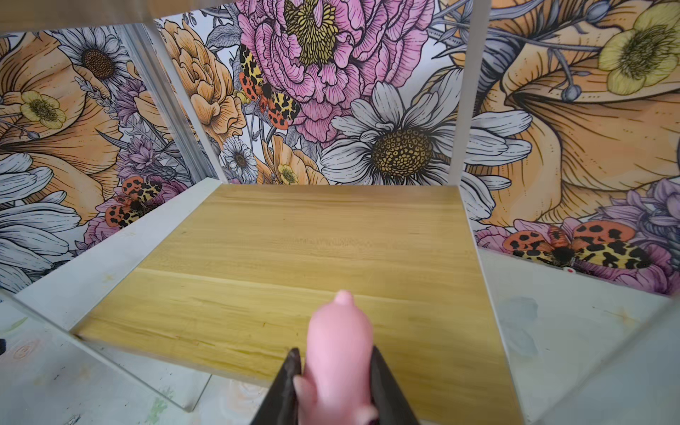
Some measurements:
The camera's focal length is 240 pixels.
Input: How far is the spot at (290, 258) from where the picture was taken?
Output: 201 mm
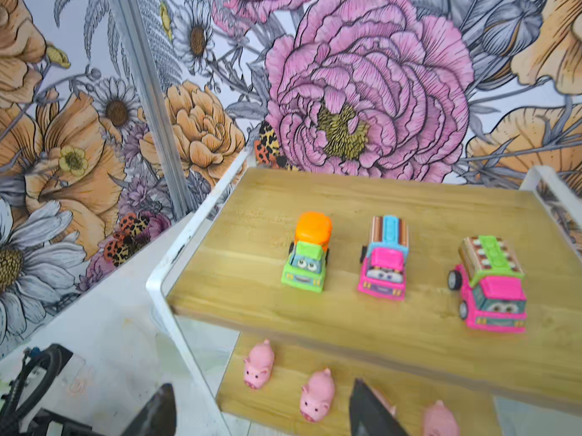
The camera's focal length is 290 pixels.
Input: How far is the spot at (561, 238) from where the picture was taken?
Output: 249 mm
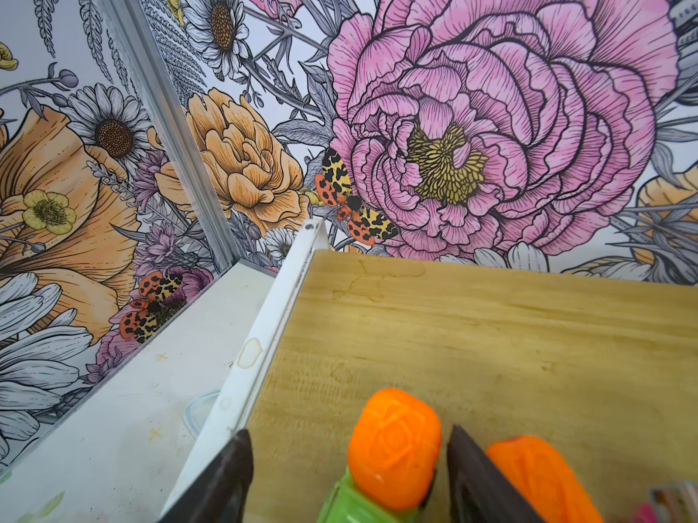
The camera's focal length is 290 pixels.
Input: How far is the spot at (652, 69) from where the picture was taken?
Output: 235 mm
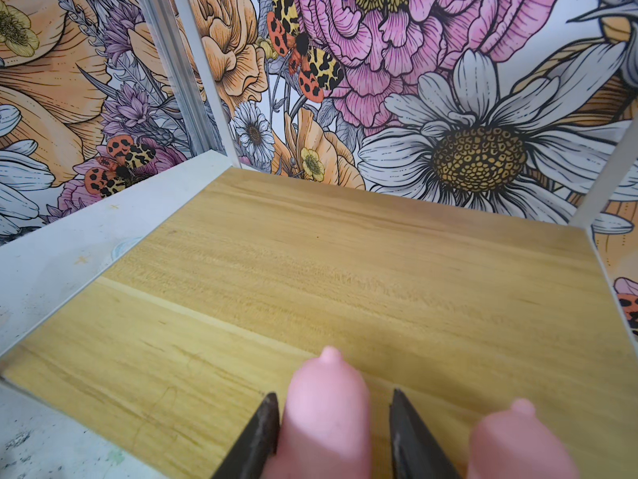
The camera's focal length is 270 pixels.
Input: How far is the spot at (95, 106) from where the picture was taken?
Output: 559 mm
